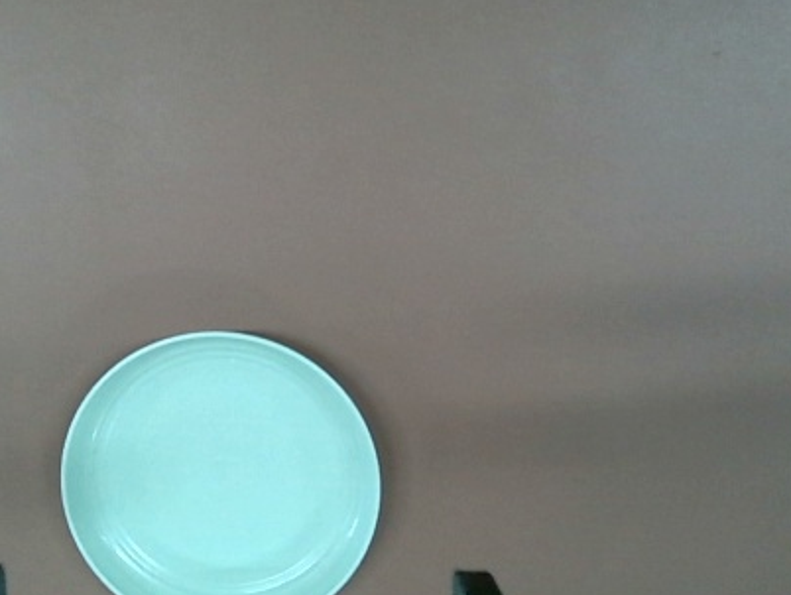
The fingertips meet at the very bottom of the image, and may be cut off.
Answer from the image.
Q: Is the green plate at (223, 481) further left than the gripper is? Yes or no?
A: Yes.
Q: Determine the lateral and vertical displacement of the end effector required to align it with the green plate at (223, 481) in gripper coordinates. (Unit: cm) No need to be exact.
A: The gripper should go 3 cm to the left and 9 cm down.
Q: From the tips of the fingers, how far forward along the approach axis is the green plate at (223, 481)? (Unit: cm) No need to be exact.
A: That'd be 32 cm.
